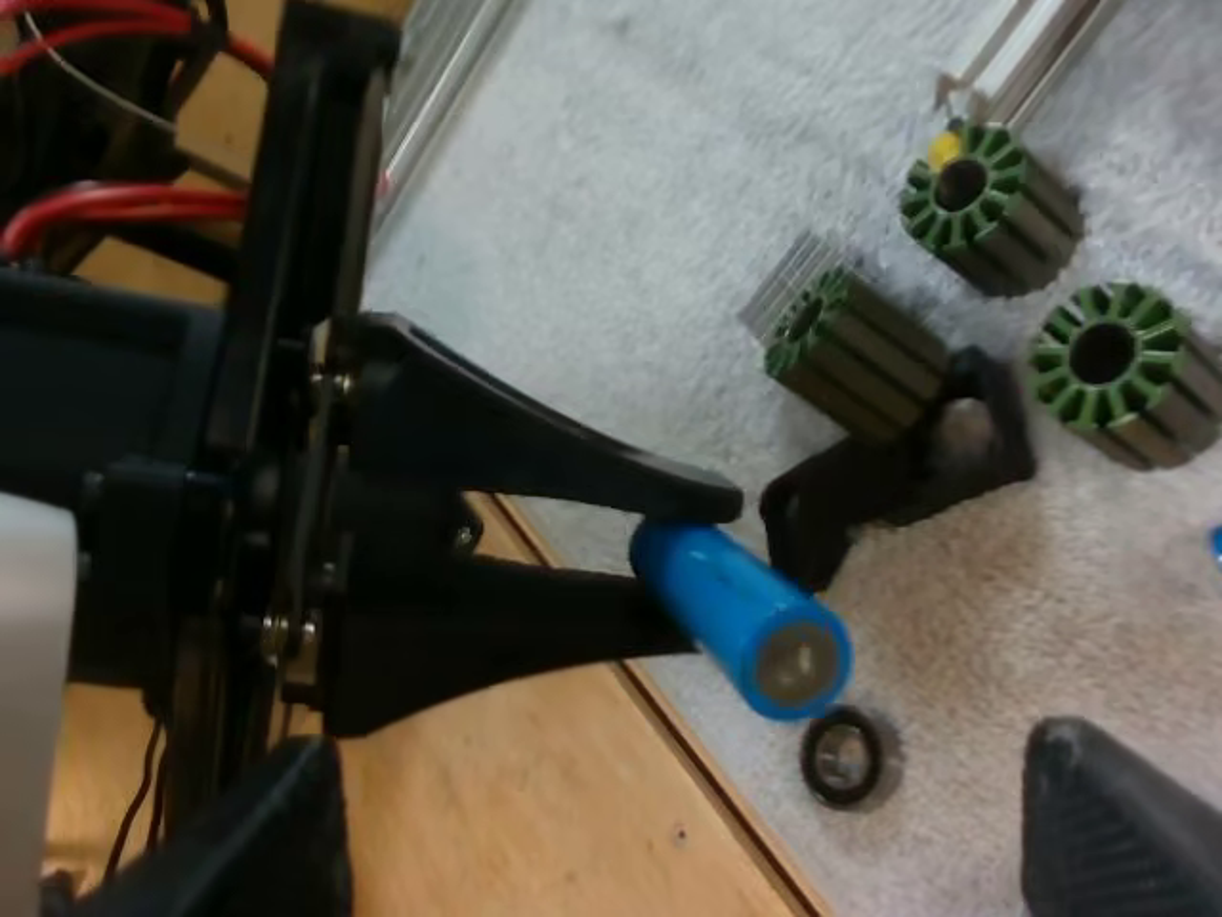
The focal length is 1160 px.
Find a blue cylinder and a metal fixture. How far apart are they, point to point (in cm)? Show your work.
Blue cylinder: at (774, 639), depth ≈ 17.0 cm
Metal fixture: at (990, 214), depth ≈ 34.1 cm
Difference in the image plane ≈ 13.1 cm
Depth difference = 34.1 - 17.0 = 17.1 cm
Distance = sqrt(difference in the image plane^2 + depth difference^2) = sqrt(13.1^2 + 17.1^2) = 21.5 cm
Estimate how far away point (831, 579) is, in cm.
38.5
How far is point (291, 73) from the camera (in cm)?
18.8
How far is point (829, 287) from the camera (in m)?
0.355
